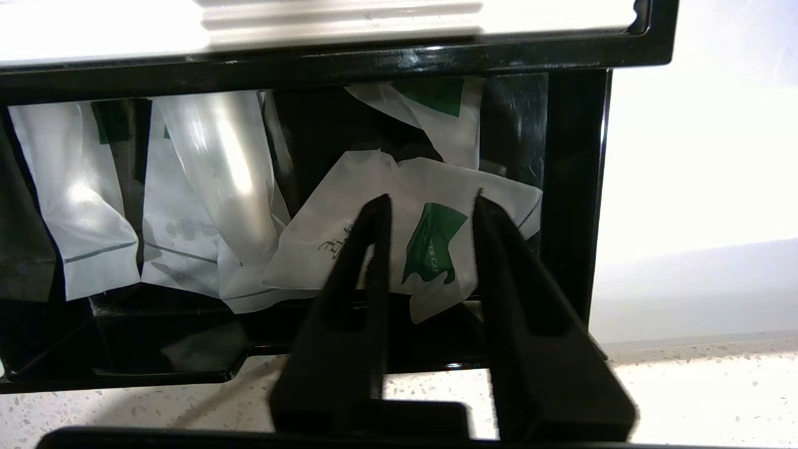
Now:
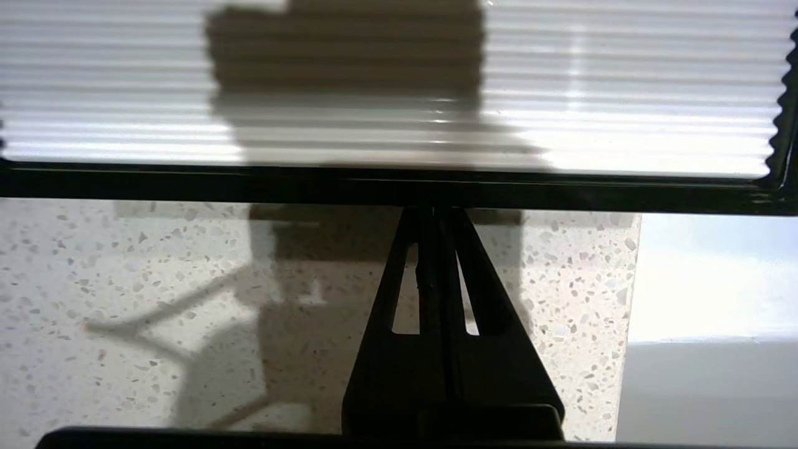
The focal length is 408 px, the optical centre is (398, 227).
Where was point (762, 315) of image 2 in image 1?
[725, 216]
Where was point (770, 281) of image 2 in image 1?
[733, 181]
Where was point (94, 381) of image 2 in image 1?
hidden
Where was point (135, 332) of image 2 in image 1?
hidden
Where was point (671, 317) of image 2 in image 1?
[634, 227]
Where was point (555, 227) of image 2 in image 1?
hidden
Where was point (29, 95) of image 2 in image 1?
out of view
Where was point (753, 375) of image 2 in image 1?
[711, 274]
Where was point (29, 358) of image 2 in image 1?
out of view
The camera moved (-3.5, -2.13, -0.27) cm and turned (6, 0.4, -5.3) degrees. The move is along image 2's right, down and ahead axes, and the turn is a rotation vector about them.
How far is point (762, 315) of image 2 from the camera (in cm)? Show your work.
In image 1: (725, 216)
Lens distortion: small
Without the rotation = (725, 216) rotated by (-6, -0.4, 5.3) degrees = (720, 289)
Shift in x = 720 - 762 = -42 px
Pixels from centre = 720 - 398 = 322 px
Depth = (focal length * move right - pixels from centre * move ahead) / shift = (408 * (-3.5) - 322 * (-0.27)) / (-42) = (-1428 - (-86.94)) / (-42) = -1341.06 / (-42) = 31.9 cm
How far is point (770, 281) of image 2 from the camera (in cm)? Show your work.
In image 1: (733, 181)
Lens distortion: small
Without the rotation = (733, 181) rotated by (-6, -0.4, 5.3) degrees = (728, 255)
Shift in x = 728 - 770 = -42 px
Pixels from centre = 728 - 398 = 330 px
Depth = (focal length * move right - pixels from centre * move ahead) / shift = (408 * (-3.5) - 330 * (-0.27)) / (-42) = (-1428 - (-89.1)) / (-42) = -1338.9 / (-42) = 31.9 cm
